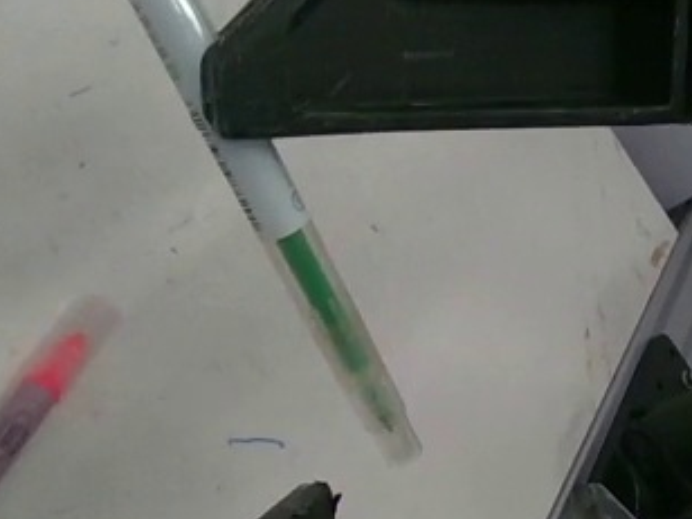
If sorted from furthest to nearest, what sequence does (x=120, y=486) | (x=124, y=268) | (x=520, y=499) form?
(x=520, y=499) → (x=124, y=268) → (x=120, y=486)

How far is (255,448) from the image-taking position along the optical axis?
0.326m

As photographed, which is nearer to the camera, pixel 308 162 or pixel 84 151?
pixel 84 151

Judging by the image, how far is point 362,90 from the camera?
0.147 meters

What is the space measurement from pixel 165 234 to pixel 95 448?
89 mm

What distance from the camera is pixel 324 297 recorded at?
0.509 feet

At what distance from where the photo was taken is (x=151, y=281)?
331 mm

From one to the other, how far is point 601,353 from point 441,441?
168 mm

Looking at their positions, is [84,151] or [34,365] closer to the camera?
[34,365]

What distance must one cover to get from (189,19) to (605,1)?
2.71 inches

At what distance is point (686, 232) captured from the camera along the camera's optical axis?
26.45 inches

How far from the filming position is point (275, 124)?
0.473 feet

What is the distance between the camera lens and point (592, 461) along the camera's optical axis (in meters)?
0.458

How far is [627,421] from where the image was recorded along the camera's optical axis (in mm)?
480

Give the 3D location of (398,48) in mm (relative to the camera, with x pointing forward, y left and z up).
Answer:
(148, -9, 34)

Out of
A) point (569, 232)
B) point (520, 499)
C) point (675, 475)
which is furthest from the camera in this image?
point (569, 232)

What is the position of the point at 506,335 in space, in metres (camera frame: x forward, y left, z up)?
(0.458, -0.085, -0.040)

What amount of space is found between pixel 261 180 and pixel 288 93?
15 millimetres

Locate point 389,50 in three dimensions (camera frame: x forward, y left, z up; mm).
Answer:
(147, -8, 34)

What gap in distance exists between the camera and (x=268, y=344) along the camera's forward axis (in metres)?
0.352

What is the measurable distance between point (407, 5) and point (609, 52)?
0.037m

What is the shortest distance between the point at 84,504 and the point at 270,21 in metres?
0.189
